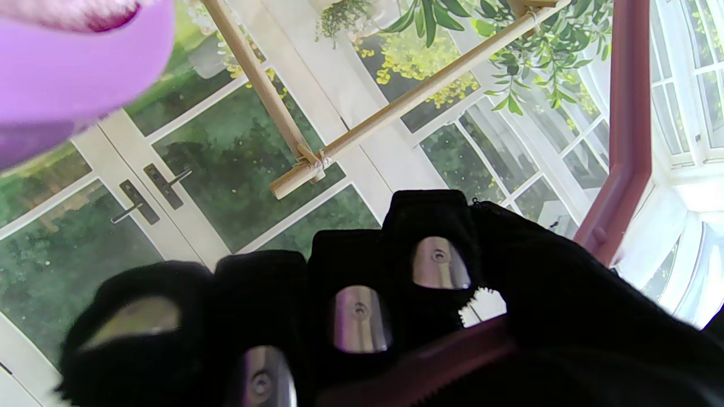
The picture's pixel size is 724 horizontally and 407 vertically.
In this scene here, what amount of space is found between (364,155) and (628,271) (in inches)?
21.80

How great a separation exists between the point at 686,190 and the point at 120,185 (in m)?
1.087

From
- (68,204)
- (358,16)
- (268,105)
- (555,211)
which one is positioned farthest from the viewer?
(555,211)

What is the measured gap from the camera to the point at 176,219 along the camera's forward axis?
0.459m

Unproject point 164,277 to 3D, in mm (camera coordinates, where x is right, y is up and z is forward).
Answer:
(-46, -18, 77)

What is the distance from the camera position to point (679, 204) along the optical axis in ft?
2.112

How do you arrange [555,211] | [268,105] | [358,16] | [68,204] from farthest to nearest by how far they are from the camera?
1. [555,211]
2. [358,16]
3. [68,204]
4. [268,105]

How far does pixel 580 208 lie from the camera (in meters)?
0.579

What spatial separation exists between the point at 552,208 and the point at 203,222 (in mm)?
604

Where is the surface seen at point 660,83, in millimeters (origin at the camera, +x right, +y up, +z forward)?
(645, 252, 631)

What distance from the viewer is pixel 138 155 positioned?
44.8 cm

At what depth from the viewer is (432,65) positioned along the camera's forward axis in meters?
0.535

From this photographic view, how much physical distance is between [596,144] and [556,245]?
681 mm

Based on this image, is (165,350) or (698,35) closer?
(165,350)

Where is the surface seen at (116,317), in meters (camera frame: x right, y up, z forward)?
(-0.052, -0.025, 0.068)

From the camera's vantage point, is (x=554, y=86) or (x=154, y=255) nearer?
(x=154, y=255)

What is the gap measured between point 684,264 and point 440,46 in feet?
2.215

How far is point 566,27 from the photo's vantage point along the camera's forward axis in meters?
0.594

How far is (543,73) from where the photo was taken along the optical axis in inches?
23.51

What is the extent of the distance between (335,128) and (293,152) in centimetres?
25.2

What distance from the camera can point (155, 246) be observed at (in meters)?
0.457

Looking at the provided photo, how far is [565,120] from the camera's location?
59.8 cm

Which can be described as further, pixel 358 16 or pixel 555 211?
pixel 555 211
